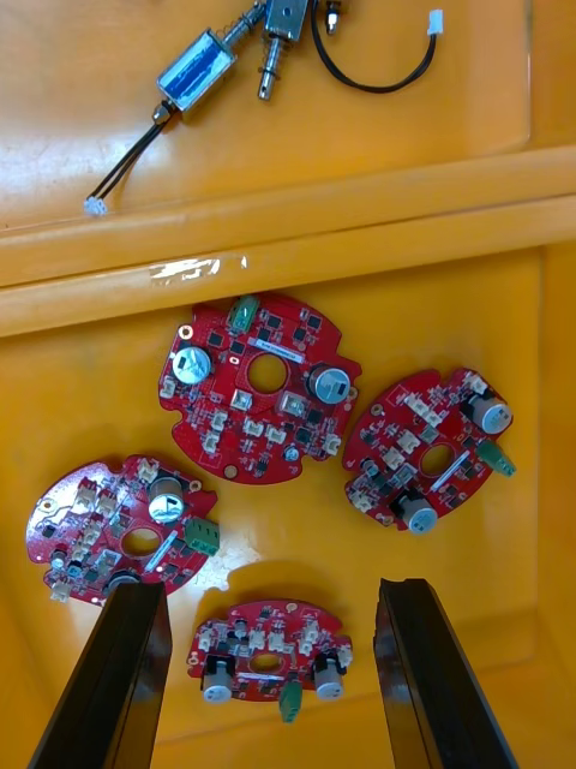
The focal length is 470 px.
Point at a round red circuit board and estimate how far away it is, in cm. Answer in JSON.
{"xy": [387, 452], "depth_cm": 23.5}
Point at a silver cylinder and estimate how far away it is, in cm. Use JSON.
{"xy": [167, 500], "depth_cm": 21.4}
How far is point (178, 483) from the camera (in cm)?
22.7
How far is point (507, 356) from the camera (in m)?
0.24
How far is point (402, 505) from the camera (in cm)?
24.3
